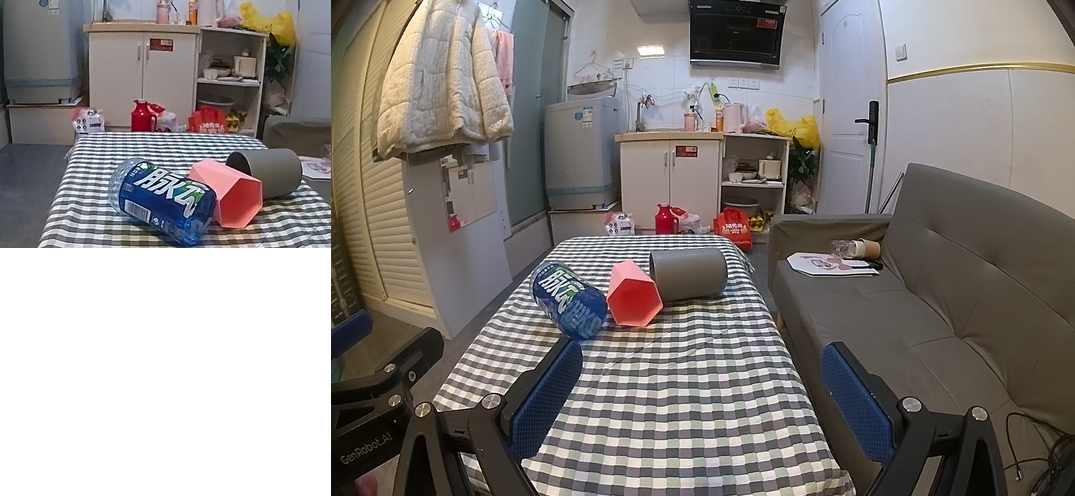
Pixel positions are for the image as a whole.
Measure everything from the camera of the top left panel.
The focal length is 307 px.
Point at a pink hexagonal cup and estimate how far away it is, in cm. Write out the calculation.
Pixel: (233, 194)
Edges: (214, 215), (234, 169)
Span in pixels = sqrt((234 - 214)**2 + (215 - 169)**2) = 50 px
Physical span ~ 5.7 cm
Depth = focal length * physical span / span in pixels = 307 * 5.7 / 50 = 35.0 cm
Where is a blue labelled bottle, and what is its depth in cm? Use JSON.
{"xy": [166, 201], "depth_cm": 30.3}
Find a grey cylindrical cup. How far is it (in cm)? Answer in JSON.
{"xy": [270, 169], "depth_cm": 37.3}
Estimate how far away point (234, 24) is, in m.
1.887
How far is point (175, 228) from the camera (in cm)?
29.8
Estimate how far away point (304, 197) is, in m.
0.402
